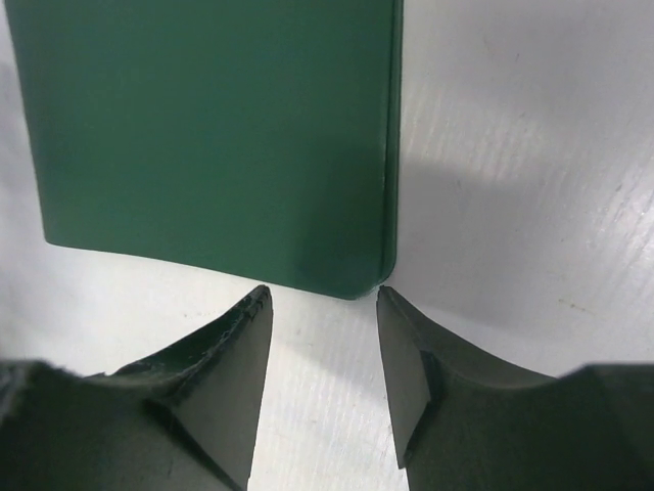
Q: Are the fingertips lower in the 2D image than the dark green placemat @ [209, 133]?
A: Yes.
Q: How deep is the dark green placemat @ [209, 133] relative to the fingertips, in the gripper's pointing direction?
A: Close to 0.069 meters.
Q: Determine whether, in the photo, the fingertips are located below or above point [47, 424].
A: The fingertips appear above point [47, 424] in the photo.
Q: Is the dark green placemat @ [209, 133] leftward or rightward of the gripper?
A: Left, no doubt.
